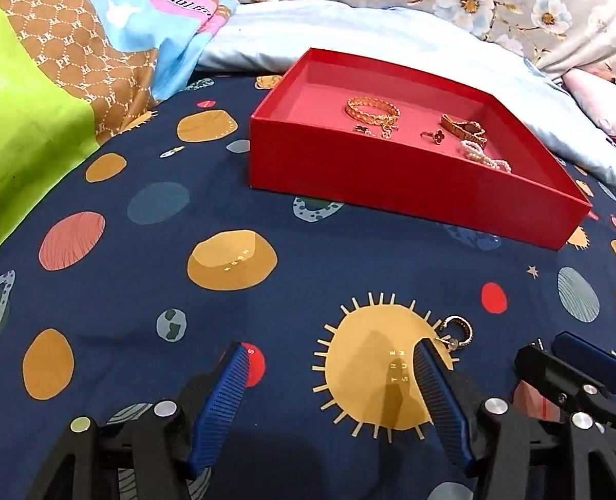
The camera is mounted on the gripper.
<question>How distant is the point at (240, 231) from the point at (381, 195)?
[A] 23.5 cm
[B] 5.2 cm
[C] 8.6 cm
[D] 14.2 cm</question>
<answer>[C] 8.6 cm</answer>
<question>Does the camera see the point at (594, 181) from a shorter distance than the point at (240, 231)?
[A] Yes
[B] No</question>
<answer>[B] No</answer>
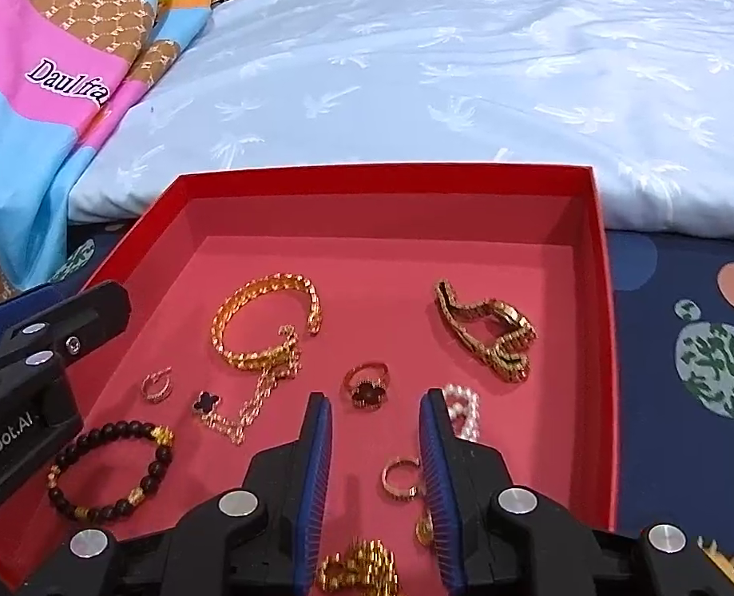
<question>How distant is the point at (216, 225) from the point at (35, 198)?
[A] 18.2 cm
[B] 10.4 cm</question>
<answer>[A] 18.2 cm</answer>
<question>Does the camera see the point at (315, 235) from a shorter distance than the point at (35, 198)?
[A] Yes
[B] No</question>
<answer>[A] Yes</answer>
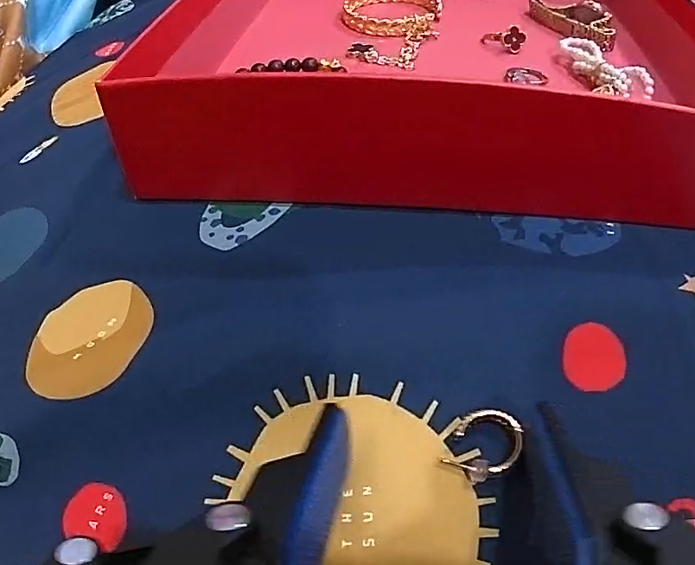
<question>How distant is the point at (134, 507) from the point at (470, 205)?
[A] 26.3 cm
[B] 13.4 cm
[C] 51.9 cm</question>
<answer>[B] 13.4 cm</answer>
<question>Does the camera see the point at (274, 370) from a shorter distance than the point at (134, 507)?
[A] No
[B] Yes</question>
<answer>[A] No</answer>
